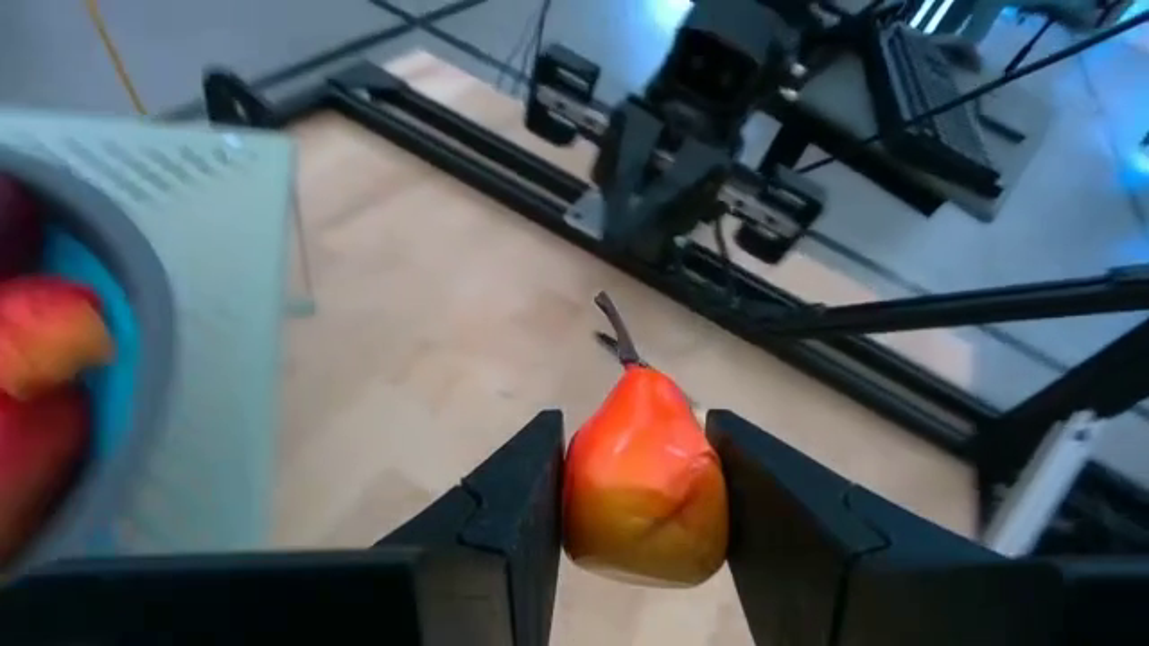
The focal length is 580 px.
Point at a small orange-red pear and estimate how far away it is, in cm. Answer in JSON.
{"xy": [643, 485], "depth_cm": 8.5}
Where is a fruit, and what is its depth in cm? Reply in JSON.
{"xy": [54, 332], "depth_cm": 15.4}
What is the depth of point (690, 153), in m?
0.313
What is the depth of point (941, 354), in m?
0.618
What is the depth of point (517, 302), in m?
0.508
